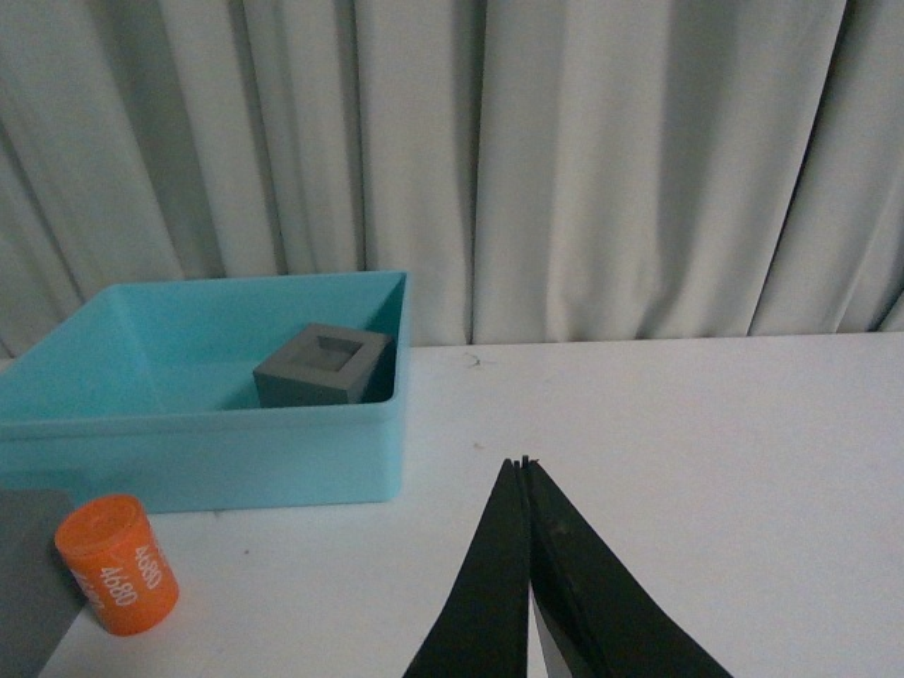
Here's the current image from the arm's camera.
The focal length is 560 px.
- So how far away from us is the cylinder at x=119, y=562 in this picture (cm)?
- 32.0 cm
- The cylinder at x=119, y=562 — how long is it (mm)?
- 89 mm
